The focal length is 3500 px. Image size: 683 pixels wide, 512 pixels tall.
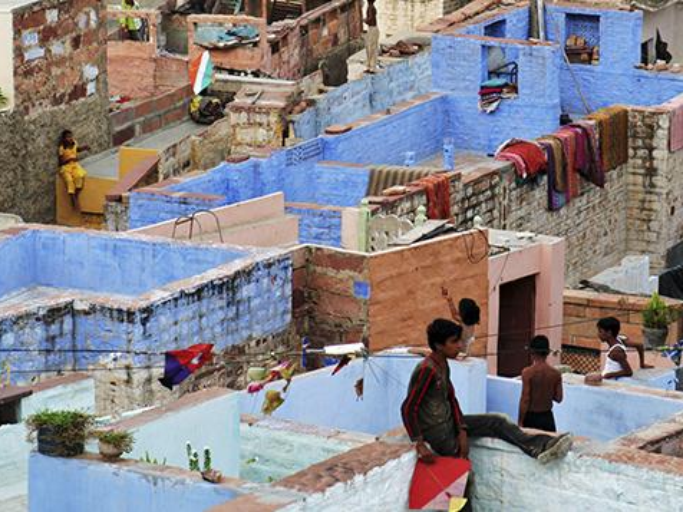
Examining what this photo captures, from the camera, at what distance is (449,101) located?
4772cm

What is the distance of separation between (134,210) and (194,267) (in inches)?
221

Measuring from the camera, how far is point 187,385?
106 ft

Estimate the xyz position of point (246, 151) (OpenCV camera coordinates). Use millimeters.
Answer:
(-1188, -1304, 43529)

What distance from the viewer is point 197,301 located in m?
32.2

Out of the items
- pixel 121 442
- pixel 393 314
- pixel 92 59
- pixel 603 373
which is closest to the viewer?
pixel 121 442

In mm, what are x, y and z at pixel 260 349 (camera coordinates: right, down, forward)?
(-782, 899, 33717)

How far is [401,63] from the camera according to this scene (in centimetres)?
4888

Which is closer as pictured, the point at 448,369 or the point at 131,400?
the point at 448,369

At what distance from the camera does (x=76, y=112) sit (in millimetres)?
45243

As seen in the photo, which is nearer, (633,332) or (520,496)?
(520,496)

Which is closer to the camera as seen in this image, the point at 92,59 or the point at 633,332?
the point at 633,332

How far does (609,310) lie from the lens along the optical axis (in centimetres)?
3904

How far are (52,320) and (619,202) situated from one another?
17.5m

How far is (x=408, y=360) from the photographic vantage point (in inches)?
1076

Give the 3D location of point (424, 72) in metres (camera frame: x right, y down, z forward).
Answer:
(1.16, -2.59, 49.28)

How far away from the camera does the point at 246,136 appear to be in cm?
4450

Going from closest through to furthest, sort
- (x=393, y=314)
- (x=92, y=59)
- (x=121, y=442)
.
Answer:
(x=121, y=442) < (x=393, y=314) < (x=92, y=59)

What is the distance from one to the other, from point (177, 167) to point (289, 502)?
2274 cm

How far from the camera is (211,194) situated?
39935mm

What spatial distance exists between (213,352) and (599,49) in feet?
60.1

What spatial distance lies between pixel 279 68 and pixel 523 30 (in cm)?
405

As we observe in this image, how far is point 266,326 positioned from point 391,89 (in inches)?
589
